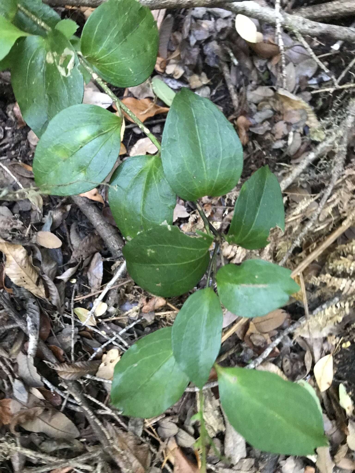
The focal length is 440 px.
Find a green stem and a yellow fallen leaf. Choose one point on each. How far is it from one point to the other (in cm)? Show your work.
Green stem: at (120, 103), depth ≈ 24.5 cm
Yellow fallen leaf: at (323, 372), depth ≈ 31.0 cm
Offset across the image ≈ 21.8 cm
Depth offset = 31.0 - 24.5 = 6.5 cm
Total distance = √(offset across the image² + depth offset²) = √(21.8² + 6.5²) = 22.7 cm
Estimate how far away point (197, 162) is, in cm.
22.4
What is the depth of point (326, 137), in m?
0.31
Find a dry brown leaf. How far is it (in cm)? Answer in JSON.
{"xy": [47, 422], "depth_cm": 29.4}
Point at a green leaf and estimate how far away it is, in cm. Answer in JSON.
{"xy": [270, 412], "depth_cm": 22.2}
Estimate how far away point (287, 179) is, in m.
0.30
